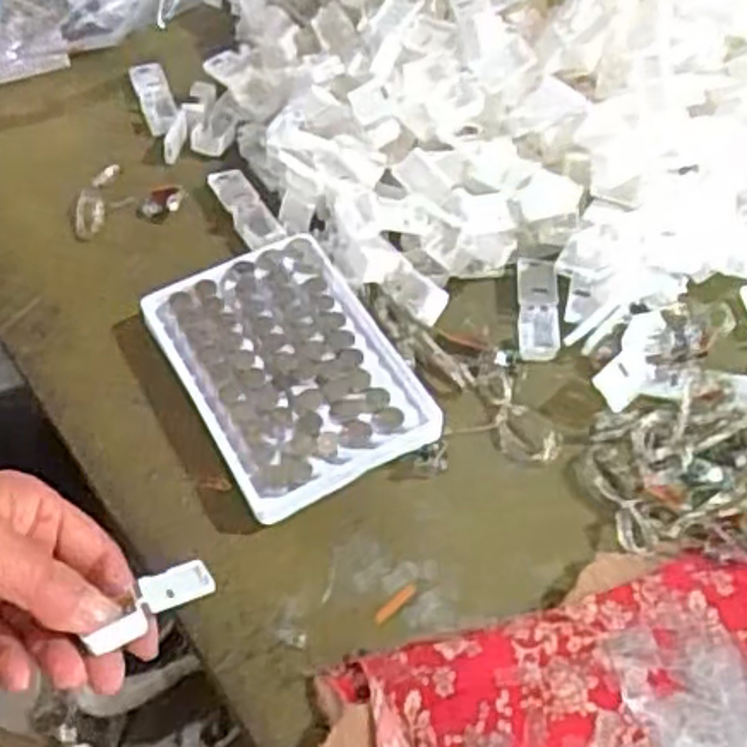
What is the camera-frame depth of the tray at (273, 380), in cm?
45.4
